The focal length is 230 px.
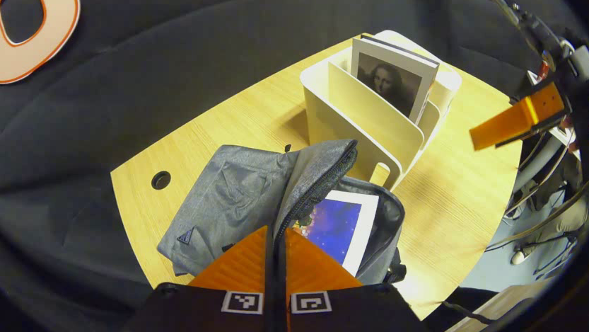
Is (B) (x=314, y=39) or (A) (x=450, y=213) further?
(B) (x=314, y=39)

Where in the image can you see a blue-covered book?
(341, 223)

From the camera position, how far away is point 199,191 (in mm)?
441

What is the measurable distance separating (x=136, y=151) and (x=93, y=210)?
0.31 metres

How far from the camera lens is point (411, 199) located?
1.431 ft

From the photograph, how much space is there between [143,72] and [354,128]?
1.532ft

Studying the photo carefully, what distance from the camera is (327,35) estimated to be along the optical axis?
71.9 centimetres

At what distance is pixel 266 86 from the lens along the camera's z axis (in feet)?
2.15

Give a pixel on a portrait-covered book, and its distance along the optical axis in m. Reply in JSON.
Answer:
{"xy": [390, 81], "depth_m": 0.372}

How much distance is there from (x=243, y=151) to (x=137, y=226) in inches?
13.44

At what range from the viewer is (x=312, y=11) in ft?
1.90

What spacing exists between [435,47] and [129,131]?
158.3 centimetres

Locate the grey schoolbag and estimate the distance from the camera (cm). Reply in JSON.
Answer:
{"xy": [235, 199], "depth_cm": 42.4}

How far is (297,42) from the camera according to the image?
64.5 centimetres

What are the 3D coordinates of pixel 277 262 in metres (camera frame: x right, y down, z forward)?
(-0.007, 0.056, 0.105)

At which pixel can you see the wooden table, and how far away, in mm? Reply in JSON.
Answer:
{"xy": [455, 191], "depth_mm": 422}

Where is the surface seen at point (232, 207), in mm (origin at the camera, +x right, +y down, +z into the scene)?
(-116, 93, 414)

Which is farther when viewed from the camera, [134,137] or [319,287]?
[134,137]

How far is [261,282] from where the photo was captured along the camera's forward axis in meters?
0.09

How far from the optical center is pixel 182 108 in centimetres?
54.8

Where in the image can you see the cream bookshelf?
(363, 127)

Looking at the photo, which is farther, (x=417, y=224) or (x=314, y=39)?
(x=314, y=39)
